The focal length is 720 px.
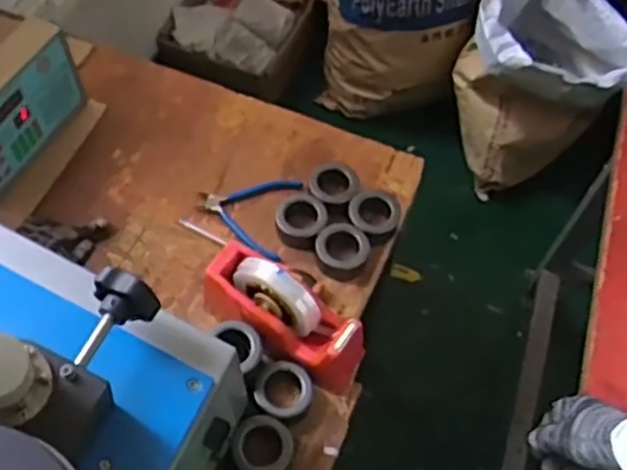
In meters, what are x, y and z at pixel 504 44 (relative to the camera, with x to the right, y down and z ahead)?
(0.392, -0.397, 1.535)

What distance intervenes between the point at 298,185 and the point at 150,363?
0.394m

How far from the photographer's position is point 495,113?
166.8 centimetres

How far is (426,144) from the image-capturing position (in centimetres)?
186.8

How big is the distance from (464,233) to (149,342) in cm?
126.2

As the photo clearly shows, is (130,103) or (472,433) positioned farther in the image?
(472,433)

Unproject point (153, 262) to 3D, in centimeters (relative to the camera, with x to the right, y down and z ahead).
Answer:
(-21.4, 3.7, 94.9)

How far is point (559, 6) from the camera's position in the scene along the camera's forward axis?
1.650 meters

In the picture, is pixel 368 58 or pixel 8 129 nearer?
pixel 8 129

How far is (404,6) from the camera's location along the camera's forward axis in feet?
5.220

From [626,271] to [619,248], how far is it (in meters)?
0.032

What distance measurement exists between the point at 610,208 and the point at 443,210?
0.867 metres

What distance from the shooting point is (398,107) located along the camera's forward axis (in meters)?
1.849

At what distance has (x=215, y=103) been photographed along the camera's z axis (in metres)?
1.099

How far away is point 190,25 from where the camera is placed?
1805 mm

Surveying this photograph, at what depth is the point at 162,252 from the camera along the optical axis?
3.129ft

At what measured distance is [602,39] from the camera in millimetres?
1611

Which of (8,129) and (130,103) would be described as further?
(130,103)

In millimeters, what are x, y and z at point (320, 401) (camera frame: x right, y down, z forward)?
(6, 195, 859)

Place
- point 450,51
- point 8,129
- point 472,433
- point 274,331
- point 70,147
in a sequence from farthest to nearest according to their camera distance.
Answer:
1. point 450,51
2. point 472,433
3. point 70,147
4. point 8,129
5. point 274,331

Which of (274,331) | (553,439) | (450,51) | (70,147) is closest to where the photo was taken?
(553,439)

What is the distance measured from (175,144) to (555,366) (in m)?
0.776

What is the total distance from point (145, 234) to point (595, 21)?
1148 mm
